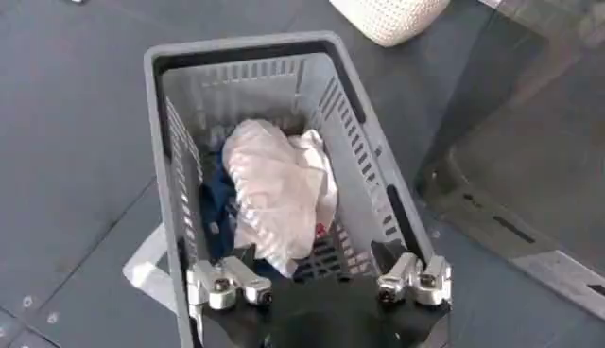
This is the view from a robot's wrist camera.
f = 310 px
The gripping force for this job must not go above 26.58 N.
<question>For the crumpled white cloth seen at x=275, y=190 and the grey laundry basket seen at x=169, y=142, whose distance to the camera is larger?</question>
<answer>the crumpled white cloth</answer>
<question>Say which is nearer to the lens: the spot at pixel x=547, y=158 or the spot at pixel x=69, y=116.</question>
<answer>the spot at pixel x=547, y=158</answer>
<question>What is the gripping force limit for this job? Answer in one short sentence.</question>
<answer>The gripping force limit is 26.58 N.</answer>
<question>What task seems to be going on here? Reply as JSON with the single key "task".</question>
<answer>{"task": "handling laundry in a basket, probably picking up or putting down cloth items"}</answer>
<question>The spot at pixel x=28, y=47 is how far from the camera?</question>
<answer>approximately 65.4 centimetres</answer>
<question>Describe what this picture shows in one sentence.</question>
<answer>A black and silver gripper is at the near end of a grey plastic basket holding crumpled white and dark blue cloth on a dark floor.</answer>
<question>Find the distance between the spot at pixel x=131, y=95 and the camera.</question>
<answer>approximately 65.0 centimetres</answer>
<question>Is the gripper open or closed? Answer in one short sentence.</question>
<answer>The gripper looks open, with its two sides spread apart.</answer>
